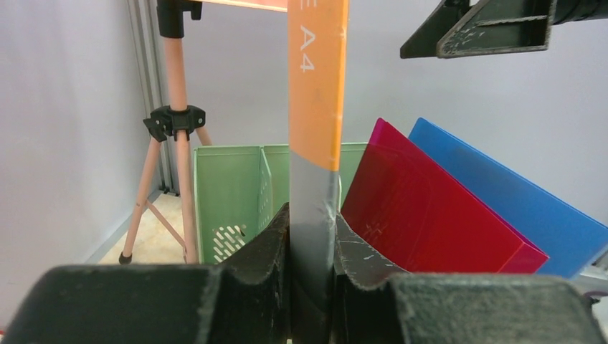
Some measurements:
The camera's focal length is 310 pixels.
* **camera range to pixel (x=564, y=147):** 59.7 cm
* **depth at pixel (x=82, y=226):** 53.8 cm
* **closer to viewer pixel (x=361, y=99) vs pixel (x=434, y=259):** Pixel (x=434, y=259)
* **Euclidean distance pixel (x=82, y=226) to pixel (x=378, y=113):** 58.3 cm
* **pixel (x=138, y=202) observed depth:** 45.4 cm
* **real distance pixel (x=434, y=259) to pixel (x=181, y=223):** 50.7 cm
